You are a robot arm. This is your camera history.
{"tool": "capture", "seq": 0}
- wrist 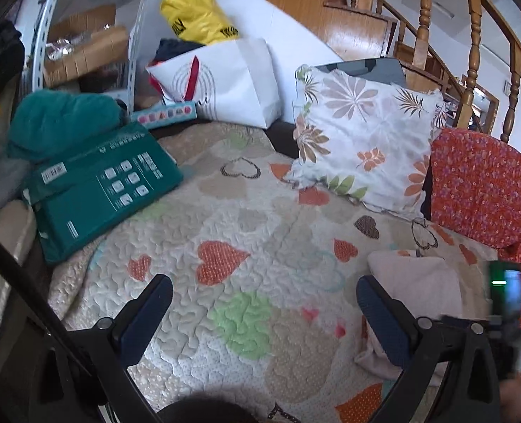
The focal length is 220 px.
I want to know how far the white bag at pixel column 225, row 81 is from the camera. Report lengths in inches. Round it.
23 inches.
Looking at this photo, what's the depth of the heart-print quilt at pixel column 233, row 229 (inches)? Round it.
Estimated at 16 inches.
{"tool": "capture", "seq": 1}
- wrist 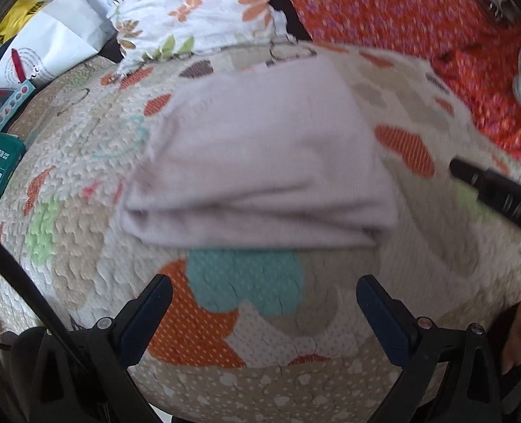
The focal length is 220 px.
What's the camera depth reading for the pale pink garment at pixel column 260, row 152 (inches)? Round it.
Roughly 6 inches from the viewpoint.
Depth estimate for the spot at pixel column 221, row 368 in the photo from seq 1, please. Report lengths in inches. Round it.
About 5 inches from the camera.
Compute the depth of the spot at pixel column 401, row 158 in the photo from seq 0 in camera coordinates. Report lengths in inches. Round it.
The camera is 19 inches from the spot at pixel column 401, row 158 in the photo from seq 0.
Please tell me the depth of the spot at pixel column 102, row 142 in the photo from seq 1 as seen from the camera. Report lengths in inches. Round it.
Estimated at 10 inches.
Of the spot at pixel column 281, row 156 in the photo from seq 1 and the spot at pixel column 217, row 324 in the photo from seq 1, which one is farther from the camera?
The spot at pixel column 281, row 156 in the photo from seq 1 is farther.
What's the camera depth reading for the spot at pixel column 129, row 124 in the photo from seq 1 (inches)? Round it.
The spot at pixel column 129, row 124 in the photo from seq 1 sits about 11 inches away.
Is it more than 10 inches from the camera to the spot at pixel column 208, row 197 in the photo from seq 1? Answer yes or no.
no
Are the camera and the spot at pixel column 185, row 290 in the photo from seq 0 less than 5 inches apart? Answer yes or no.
no
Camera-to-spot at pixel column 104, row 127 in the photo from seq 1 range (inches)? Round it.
Around 11 inches.
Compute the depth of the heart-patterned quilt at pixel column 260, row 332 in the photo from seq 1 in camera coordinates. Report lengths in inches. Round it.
5 inches.
